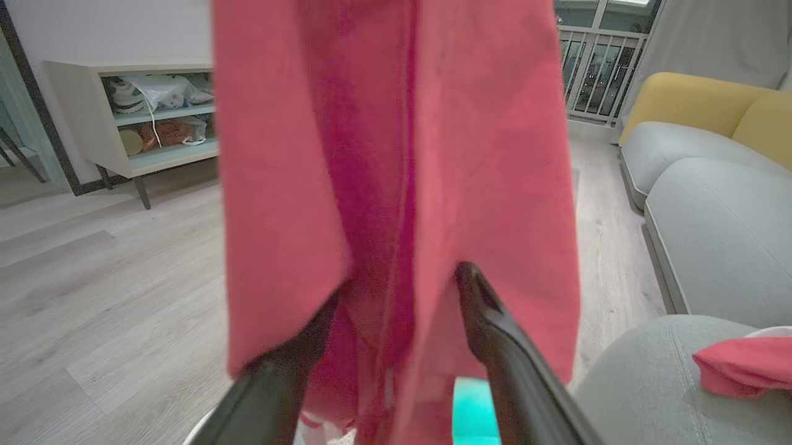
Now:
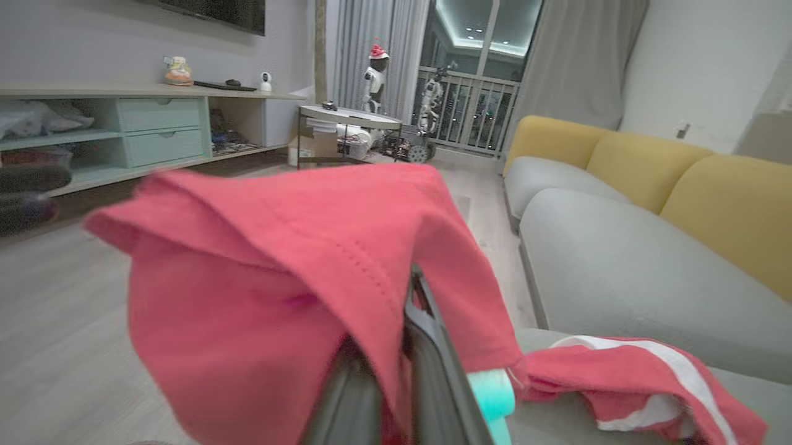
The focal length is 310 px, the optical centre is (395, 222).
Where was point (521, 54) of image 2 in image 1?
[646, 3]
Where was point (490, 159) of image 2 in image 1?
[602, 126]
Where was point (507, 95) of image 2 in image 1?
[629, 50]
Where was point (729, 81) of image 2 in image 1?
out of view
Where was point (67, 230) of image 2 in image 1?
[204, 189]
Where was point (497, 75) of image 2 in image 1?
[615, 28]
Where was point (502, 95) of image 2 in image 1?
[622, 50]
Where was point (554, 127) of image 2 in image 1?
[692, 85]
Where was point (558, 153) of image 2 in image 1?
[695, 118]
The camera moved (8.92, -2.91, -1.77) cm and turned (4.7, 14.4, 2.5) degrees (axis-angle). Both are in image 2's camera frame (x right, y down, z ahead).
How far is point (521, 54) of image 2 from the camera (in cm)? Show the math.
Match in image 1: (646, 3)
Lens distortion: too large to triangulate
Depth ≈ 340.9 cm
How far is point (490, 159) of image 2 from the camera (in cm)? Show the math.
Match in image 1: (602, 126)
Lens distortion: small
With the camera's turn undone = (602, 126) rotated by (-4.7, -14.4, -2.5) degrees = (498, 157)
Disparity in x = 498 - 490 = 8 px, too small to triangulate
Depth ≈ 374.0 cm
